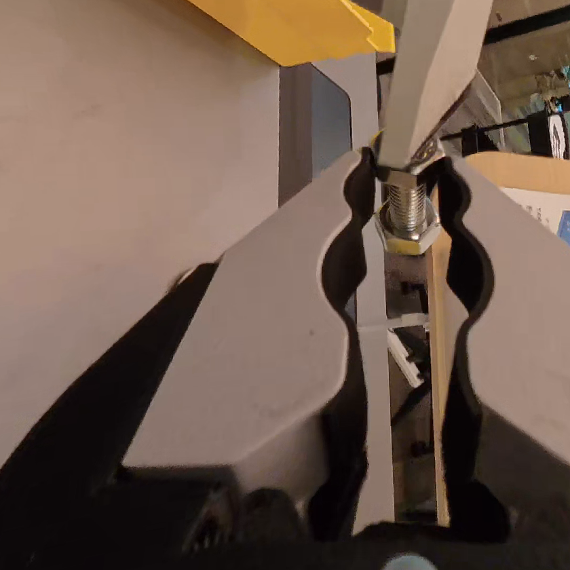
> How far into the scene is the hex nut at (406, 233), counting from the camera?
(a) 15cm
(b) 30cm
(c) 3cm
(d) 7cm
a
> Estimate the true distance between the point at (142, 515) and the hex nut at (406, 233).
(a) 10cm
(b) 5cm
a
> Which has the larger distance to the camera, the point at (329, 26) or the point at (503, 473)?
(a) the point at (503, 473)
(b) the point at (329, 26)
b
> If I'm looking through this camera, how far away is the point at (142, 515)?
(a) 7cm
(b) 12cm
a
